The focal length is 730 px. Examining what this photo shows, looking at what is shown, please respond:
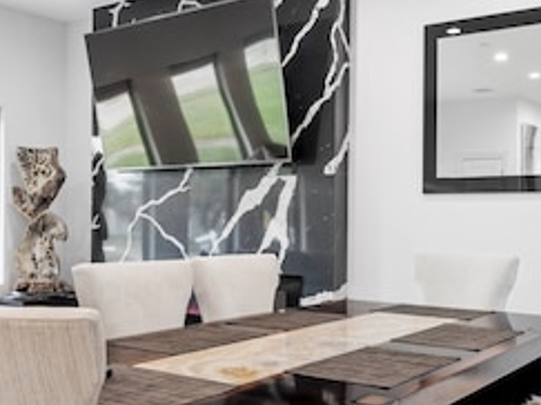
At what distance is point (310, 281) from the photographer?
178 inches

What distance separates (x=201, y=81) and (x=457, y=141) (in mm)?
1763

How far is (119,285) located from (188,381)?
107cm

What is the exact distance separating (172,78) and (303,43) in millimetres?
983

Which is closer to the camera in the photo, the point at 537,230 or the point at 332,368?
the point at 332,368

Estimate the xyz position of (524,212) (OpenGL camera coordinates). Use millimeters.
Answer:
(1359, -55, -3849)

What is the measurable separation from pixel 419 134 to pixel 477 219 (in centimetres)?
61

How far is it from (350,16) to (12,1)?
9.10 feet

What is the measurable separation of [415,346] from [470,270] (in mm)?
1240

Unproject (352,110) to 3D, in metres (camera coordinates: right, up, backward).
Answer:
(0.51, 0.56, -4.49)

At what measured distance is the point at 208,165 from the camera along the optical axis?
5062 millimetres

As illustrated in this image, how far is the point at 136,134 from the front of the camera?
5392mm

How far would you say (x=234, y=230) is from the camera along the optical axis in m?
4.98

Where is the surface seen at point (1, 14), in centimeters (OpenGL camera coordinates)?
(-209, 146, -587)

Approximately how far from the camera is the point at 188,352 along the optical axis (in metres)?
2.01

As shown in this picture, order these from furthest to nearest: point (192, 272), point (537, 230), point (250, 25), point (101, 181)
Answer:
point (101, 181) → point (250, 25) → point (537, 230) → point (192, 272)

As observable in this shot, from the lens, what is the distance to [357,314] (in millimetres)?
2795

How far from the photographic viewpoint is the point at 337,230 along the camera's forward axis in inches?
174

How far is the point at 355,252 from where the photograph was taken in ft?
14.6

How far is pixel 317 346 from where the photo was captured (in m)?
2.12

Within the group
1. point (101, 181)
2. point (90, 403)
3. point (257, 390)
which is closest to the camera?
point (90, 403)

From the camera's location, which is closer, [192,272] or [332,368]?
[332,368]
